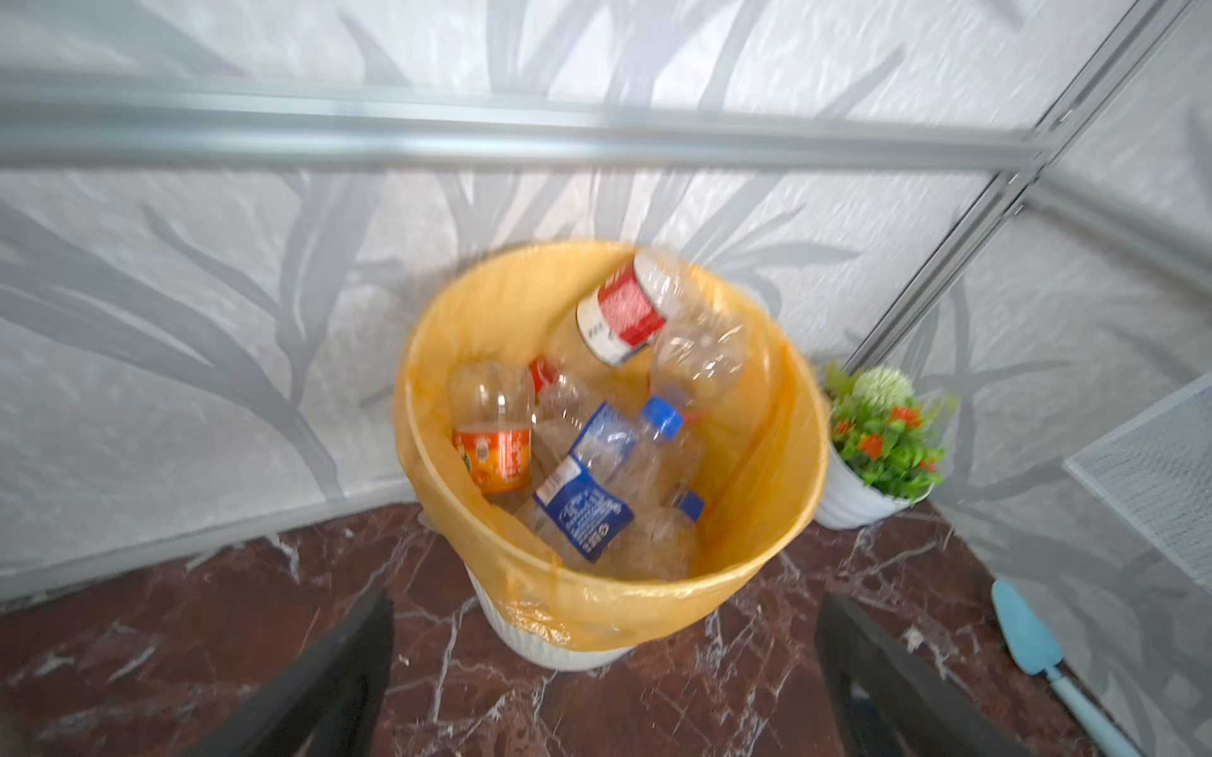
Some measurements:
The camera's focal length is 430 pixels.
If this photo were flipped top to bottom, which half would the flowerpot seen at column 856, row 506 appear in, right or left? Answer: Right
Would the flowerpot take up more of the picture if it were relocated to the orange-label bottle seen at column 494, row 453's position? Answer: Yes
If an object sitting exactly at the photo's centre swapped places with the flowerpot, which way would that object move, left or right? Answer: Right
